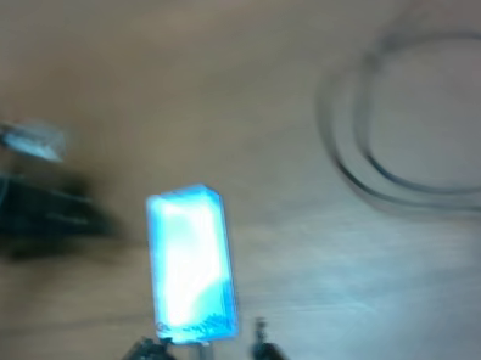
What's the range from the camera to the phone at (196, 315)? roughly 39.9 cm
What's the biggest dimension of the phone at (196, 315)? roughly 17.1 cm
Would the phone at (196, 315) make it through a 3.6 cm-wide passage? no
